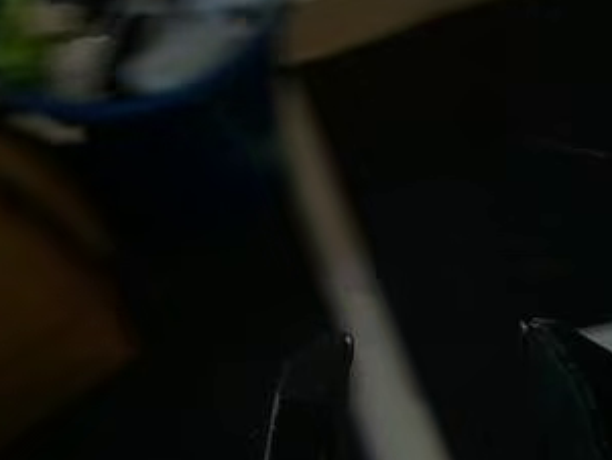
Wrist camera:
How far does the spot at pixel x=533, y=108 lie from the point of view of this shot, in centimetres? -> 97.4cm.
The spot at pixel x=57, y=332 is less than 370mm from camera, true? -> No.
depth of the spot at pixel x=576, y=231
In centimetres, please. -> 88.0cm.
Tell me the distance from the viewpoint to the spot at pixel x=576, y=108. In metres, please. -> 0.960m.
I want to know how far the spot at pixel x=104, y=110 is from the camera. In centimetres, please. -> 71.0cm.
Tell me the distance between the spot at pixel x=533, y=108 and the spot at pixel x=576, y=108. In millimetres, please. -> 50mm.
